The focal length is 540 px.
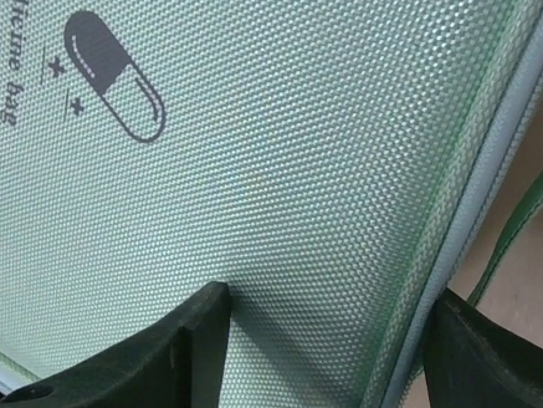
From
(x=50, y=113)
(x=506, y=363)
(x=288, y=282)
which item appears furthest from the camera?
(x=50, y=113)

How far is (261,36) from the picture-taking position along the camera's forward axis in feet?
0.42

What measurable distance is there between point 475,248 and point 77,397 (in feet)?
0.55

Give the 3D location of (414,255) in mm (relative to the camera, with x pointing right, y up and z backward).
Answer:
(32, -12, -118)

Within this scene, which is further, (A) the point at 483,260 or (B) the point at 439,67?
(A) the point at 483,260

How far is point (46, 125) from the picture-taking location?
6.70 inches

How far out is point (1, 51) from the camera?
17.2 cm

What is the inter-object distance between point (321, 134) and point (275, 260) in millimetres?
34

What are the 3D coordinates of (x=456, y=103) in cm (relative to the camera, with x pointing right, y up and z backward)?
(3.8, 2.0, -10.8)

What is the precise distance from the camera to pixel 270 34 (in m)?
0.12

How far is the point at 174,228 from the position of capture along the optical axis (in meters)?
0.15

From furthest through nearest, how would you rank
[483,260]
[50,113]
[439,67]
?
1. [483,260]
2. [50,113]
3. [439,67]

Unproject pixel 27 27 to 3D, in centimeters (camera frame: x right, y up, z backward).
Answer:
(-6.9, 5.0, -16.4)

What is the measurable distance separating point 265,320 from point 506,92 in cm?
8.1

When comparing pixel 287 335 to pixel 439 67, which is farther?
pixel 287 335

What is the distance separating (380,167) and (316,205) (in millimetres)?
19

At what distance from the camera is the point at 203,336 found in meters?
0.12

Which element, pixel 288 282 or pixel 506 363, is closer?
pixel 506 363

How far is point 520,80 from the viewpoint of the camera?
102 mm

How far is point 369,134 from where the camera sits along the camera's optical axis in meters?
0.12

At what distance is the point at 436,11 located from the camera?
105 millimetres

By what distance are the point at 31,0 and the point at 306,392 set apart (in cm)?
13.2
